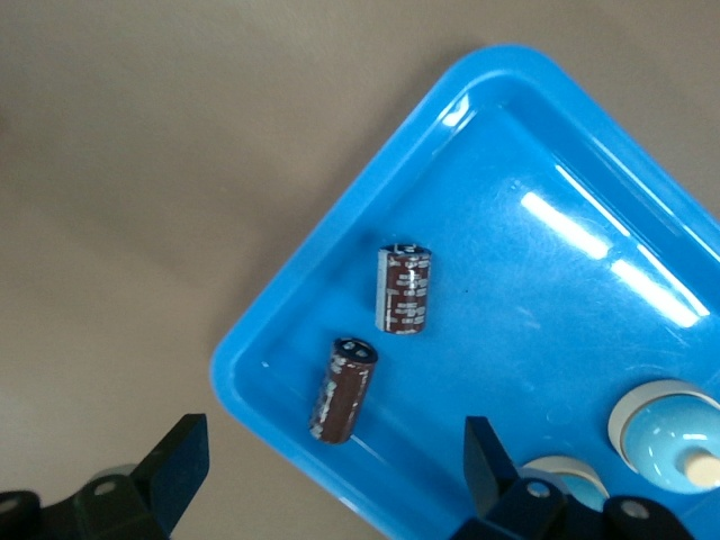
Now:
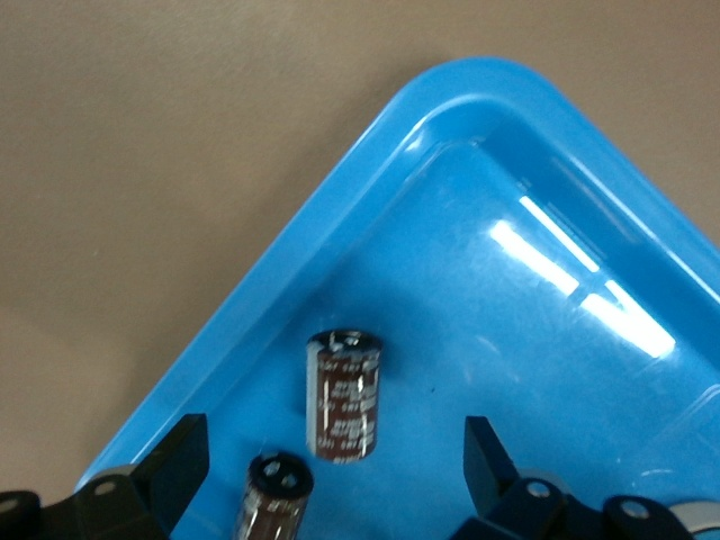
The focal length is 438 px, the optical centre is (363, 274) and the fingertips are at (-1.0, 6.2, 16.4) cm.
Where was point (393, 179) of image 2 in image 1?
[441, 133]
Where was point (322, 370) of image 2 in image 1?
[390, 266]
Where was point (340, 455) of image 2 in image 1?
[401, 328]
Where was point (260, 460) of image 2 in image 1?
[340, 340]
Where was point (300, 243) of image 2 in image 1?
[370, 184]
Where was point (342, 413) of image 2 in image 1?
[403, 297]
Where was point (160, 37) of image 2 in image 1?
[275, 31]
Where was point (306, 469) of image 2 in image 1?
[372, 348]
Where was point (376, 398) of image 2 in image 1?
[426, 291]
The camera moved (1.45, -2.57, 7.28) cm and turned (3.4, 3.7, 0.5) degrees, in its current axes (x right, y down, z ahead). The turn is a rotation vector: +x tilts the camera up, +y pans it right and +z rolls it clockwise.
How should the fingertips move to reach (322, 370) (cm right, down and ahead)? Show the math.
Match in image 1: (390, 266)
Lens distortion: small
Without the rotation = (390, 266) rotated by (-3.4, -3.7, -0.5) degrees = (362, 292)
Parallax in y = 292 - 370 = -78 px
Pixels from centre = 292 - 274 = 18 px
Depth = (focal length * move down - pixels from centre * move ahead) / parallax = (438 * (-2.57) - 18 * 7.28) / (-78) = (-1125.66 - 131.04) / (-78) = -1256.7 / (-78) = 16.1 cm
Right of the camera = (x - centre x) * depth / focal length = (322 - 363) * 16.1 / 438 = -1.5 cm
Down from the camera = (y - centre y) * depth / focal length = (370 - 274) * 16.1 / 438 = 3.5 cm
Offset = (right, down, depth) - fingertips = (-1.5, 3.5, 16.1) - (-1.0, 6.2, 16.4) = (-0.5, -2.7, -0.3) cm
Is that point where the fingertips would close? no
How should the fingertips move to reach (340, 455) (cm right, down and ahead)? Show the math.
Match in image 1: (401, 328)
Lens distortion: small
Without the rotation = (401, 328) rotated by (-3.4, -3.7, -0.5) degrees = (373, 354)
Parallax in y = 354 - 455 = -101 px
Pixels from centre = 354 - 274 = 80 px
Depth = (focal length * move down - pixels from centre * move ahead) / parallax = (438 * (-2.57) - 80 * 7.28) / (-101) = (-1125.66 - 582.4) / (-101) = -1708.06 / (-101) = 16.9 cm
Right of the camera = (x - centre x) * depth / focal length = (340 - 363) * 16.9 / 438 = -0.9 cm
Down from the camera = (y - centre y) * depth / focal length = (455 - 274) * 16.9 / 438 = 7.0 cm
Offset = (right, down, depth) - fingertips = (-0.9, 7.0, 16.9) - (-1.0, 6.2, 16.4) = (0.1, 0.8, 0.5) cm
Is that point where the fingertips would close? yes
